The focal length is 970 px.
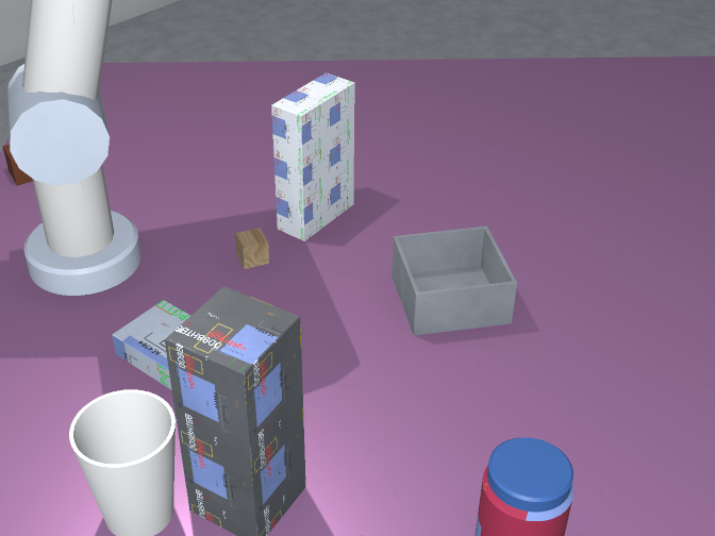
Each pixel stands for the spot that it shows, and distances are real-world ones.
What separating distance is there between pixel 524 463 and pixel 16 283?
23.08 inches

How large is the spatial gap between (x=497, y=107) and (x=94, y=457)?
0.79 metres

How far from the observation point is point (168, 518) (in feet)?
2.52

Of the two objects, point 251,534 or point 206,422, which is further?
point 251,534

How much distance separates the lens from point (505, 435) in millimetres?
854

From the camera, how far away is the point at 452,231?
1008 mm

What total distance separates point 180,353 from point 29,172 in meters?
0.34

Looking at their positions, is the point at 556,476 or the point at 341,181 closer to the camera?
the point at 556,476

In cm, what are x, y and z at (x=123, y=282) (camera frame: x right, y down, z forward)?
(-24.8, 1.5, 101.7)

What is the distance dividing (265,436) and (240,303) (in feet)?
0.32

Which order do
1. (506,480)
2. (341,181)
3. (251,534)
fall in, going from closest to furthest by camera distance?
1. (506,480)
2. (251,534)
3. (341,181)

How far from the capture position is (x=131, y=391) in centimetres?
74.8

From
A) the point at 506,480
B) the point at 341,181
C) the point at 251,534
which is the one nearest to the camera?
the point at 506,480

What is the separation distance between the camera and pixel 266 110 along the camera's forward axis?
1321 mm

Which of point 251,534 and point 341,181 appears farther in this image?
point 341,181

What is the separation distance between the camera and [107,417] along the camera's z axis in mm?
752

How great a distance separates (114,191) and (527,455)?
0.65 meters

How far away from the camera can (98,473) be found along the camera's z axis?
2.286 feet

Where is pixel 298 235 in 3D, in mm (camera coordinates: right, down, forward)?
(-66, -36, 1079)

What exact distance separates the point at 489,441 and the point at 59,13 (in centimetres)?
53.3

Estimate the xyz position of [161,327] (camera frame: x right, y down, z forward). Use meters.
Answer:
(-0.188, 0.057, 0.921)

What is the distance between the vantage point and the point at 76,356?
92.5cm

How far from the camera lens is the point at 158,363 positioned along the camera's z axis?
882mm
